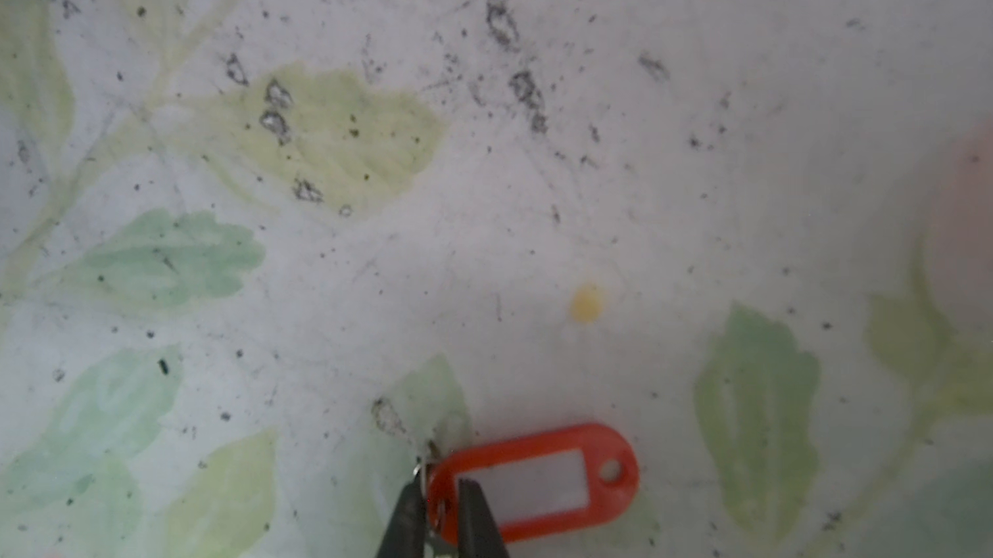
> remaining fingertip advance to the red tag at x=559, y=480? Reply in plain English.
In the gripper's forward direction, the gap from the tips to the red tag at x=559, y=480 measures 0.3 in.
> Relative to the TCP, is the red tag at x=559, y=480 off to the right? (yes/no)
yes
